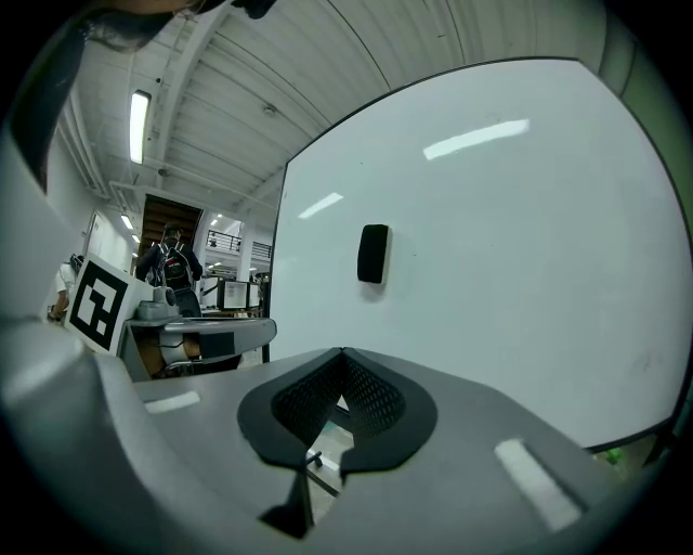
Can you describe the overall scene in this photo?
A gripper with dark, textured fingers points toward a large whiteboard with a black eraser on it. Behind it on the left, a person wearing a backpack is seen in an indoor workspace with a white ceiling and bright strip lights.
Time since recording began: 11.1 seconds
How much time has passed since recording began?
11.1 seconds have passed since recording began.
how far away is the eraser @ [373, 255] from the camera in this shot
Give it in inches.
Maybe 11.5 in.
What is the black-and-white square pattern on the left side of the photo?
A fiducial marker
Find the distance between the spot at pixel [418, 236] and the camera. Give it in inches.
About 10.5 in.
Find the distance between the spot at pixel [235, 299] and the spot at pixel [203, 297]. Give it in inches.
It's about 46.4 in.
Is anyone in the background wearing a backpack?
Yes, a person in the background is wearing a backpack.
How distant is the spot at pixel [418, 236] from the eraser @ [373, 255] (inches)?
That's roughly 3.4 in.
